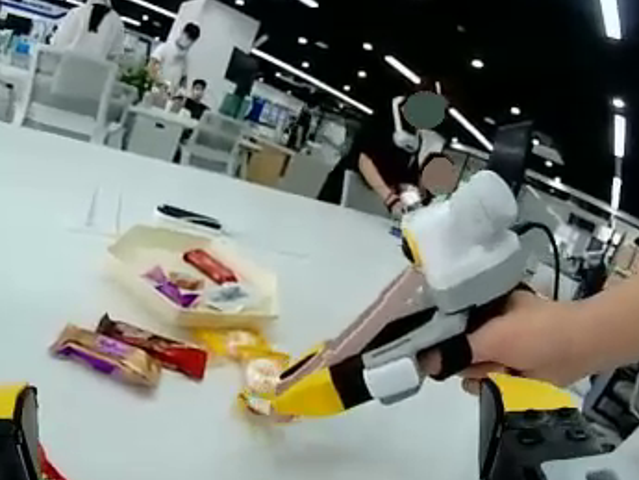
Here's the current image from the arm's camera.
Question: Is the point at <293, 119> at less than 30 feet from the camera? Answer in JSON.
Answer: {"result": true}

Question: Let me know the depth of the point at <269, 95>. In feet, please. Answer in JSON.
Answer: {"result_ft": 17.0}

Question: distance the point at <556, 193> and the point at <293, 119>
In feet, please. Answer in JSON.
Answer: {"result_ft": 14.5}

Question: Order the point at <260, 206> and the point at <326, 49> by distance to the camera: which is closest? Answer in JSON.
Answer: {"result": "point at <260, 206>"}

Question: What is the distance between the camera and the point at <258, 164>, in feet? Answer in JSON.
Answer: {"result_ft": 15.3}

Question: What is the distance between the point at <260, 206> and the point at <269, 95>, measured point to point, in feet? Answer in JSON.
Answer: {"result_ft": 15.2}

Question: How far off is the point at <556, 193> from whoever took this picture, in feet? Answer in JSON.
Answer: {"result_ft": 18.3}

